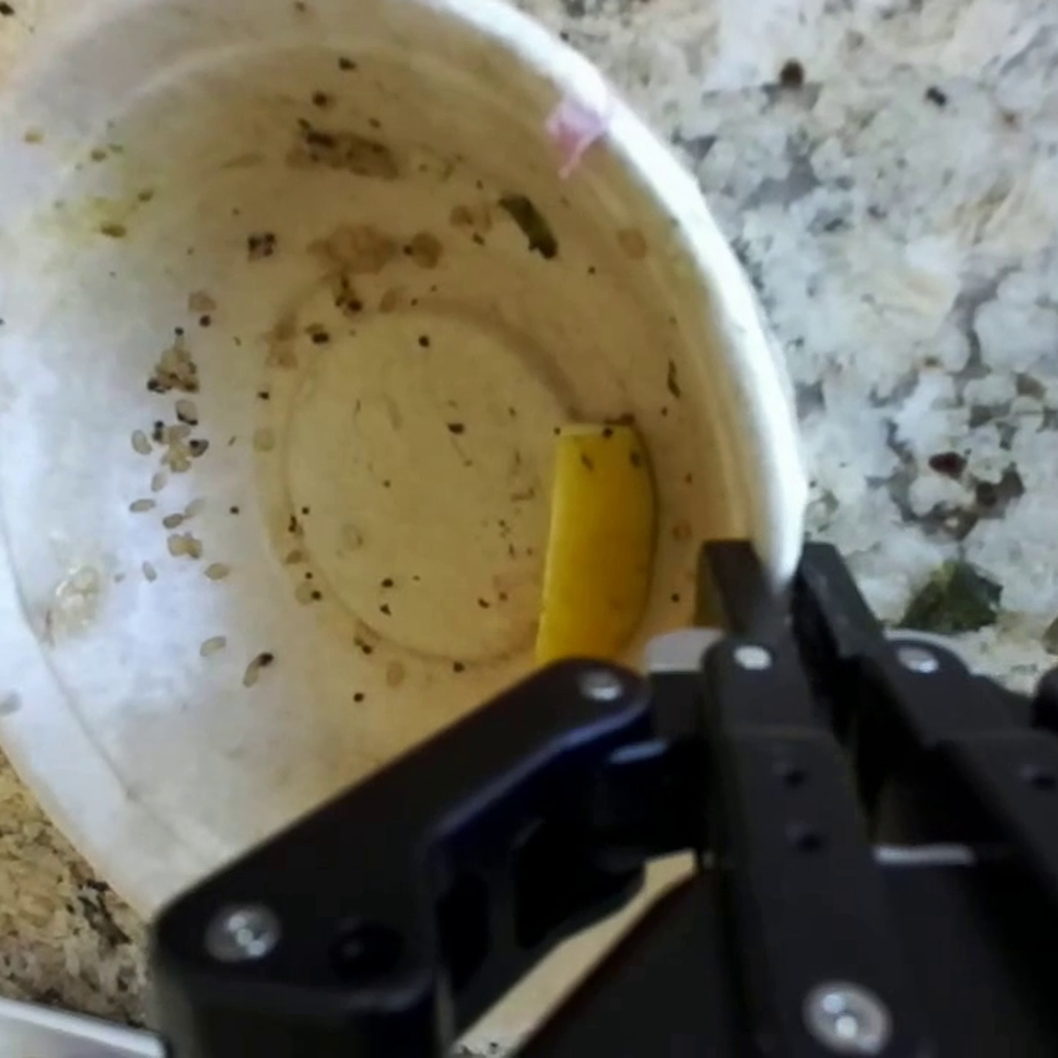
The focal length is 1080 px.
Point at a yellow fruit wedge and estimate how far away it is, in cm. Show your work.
Pixel: (598, 545)
Opposite edges: (548, 540), (656, 550)
Size in the image = sqrt((656 - 548)^2 + (550 - 540)^2) = 108 px
Physical size: about 2.1 cm
Depth = focal length * physical size / size in the image = 1080 * 2.1 / 108 = 21.0 cm
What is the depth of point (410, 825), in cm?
9.6
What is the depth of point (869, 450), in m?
0.220
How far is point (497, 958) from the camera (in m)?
0.106
